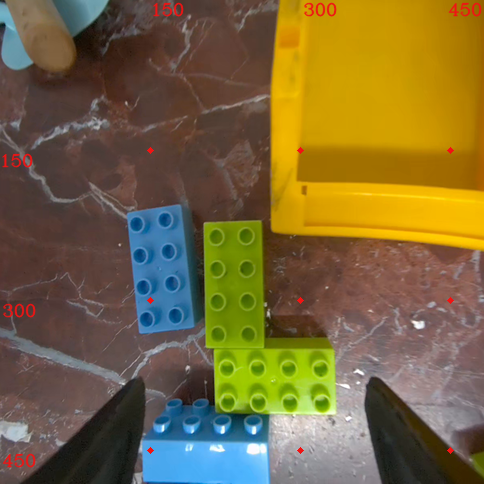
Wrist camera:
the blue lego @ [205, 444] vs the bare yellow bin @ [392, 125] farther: the bare yellow bin
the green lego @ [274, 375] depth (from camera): 14.3 cm
